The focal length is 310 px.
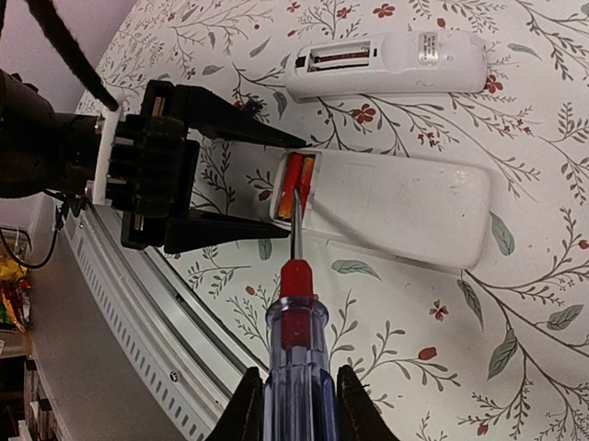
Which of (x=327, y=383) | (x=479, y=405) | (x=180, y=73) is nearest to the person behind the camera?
(x=327, y=383)

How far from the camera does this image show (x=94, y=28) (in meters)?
0.487

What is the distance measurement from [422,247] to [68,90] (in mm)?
725

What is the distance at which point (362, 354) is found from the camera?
0.175 m

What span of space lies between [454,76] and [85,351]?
1.665 ft

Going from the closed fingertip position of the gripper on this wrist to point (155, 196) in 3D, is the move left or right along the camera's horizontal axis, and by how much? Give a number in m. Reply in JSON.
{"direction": "left", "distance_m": 0.048}

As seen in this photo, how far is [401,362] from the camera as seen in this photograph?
16.2cm

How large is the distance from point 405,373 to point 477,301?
0.058 metres

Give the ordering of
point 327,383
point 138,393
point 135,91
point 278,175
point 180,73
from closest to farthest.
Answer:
point 327,383, point 278,175, point 138,393, point 180,73, point 135,91

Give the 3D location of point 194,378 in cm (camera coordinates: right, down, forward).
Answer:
(-8.6, 13.6, 23.5)

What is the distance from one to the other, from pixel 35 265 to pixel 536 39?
0.838 metres

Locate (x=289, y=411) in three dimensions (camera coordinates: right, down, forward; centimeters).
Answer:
(-0.2, 4.7, 6.8)

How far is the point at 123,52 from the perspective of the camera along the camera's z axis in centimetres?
43.3

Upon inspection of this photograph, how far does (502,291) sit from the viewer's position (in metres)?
0.141

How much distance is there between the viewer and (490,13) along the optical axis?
6.29 inches

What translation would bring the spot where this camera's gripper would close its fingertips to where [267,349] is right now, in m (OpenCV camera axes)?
(-0.021, 0.039, 0.114)

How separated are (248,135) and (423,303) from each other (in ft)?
0.463

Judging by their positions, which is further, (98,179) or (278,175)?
(278,175)

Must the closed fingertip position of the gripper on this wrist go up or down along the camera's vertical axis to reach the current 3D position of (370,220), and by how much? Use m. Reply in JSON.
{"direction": "up", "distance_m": 0.051}

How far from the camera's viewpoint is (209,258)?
0.246m

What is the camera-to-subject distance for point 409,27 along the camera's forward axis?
19.0 centimetres

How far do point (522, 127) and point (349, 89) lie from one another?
11.4 cm

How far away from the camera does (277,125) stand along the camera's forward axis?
233mm

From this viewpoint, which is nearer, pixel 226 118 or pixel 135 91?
pixel 226 118

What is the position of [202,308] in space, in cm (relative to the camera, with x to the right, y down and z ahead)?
(-7.7, 7.3, 24.3)

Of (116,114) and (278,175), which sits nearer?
(116,114)

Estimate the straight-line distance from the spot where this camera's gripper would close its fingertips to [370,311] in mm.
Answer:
94
